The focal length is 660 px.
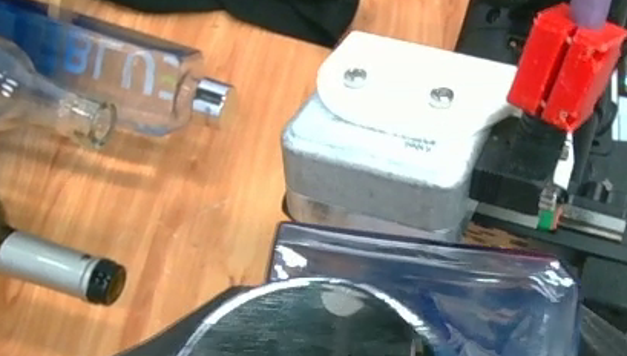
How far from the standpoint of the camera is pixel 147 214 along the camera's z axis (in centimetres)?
53.7

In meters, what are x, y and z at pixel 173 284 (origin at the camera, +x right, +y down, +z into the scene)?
(-0.102, 0.080, 0.509)

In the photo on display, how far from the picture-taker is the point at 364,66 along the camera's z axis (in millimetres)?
149

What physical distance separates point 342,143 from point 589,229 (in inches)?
3.32

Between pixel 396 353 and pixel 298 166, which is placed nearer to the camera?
pixel 396 353

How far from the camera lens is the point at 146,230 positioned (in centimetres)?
53.0

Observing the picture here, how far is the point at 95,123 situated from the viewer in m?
0.404

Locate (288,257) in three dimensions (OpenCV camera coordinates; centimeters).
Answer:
(-0.4, 1.5, 12.7)

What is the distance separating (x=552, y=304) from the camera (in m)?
0.114

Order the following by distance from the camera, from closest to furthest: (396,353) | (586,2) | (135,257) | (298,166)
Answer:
(396,353) < (586,2) < (298,166) < (135,257)

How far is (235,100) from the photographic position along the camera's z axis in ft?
1.934

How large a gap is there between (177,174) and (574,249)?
0.421 metres

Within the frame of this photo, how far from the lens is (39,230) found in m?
0.530

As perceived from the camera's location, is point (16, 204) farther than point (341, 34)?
No

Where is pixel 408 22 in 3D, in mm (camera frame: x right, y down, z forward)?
(92, -147, 635)

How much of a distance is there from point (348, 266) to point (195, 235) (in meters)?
0.417

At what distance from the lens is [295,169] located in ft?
0.487

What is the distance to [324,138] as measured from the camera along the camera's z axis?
14.0 cm

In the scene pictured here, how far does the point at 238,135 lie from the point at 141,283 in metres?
0.145

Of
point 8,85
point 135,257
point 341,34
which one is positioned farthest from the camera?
point 341,34

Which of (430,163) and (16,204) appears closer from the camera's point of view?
(430,163)

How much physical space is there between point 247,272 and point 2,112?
198mm

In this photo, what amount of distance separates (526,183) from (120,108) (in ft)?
1.360
